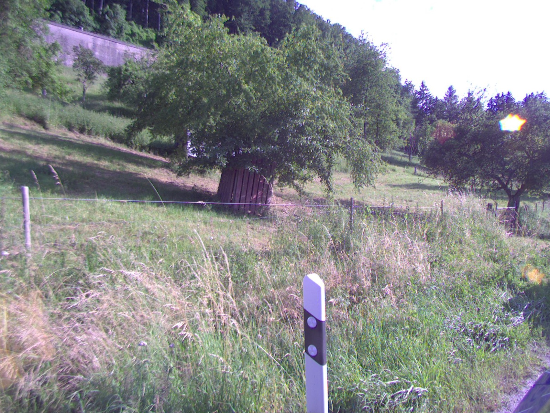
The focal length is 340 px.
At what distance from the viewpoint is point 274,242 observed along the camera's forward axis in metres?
5.29

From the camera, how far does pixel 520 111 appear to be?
16.9 meters

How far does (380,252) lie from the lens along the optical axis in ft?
18.5

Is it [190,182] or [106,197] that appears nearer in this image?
[106,197]

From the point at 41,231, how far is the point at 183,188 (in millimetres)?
8057

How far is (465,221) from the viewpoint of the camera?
998 cm

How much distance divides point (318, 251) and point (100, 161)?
1102 cm

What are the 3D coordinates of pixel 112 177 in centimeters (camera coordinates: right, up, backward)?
(-535, 94, -1141)

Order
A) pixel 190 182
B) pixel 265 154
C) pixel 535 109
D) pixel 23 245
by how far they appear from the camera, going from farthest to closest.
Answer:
pixel 535 109
pixel 190 182
pixel 265 154
pixel 23 245

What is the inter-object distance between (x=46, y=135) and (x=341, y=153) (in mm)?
14959

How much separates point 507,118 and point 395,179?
17083 mm

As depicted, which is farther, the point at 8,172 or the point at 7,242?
the point at 8,172

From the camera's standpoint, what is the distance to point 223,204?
10.8 metres

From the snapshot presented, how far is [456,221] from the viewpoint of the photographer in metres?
8.81

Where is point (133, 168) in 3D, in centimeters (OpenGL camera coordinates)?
(-566, 147, -1383)

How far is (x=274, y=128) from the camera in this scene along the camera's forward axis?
9125mm

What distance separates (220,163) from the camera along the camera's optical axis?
855cm

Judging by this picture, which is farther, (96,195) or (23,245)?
(96,195)

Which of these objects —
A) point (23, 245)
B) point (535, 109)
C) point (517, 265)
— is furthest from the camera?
point (535, 109)

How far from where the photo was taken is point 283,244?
523cm

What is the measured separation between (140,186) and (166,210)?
125 inches

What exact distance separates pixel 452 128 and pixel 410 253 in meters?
15.5

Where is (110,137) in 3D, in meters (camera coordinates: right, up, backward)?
(-11.64, 4.68, -24.39)
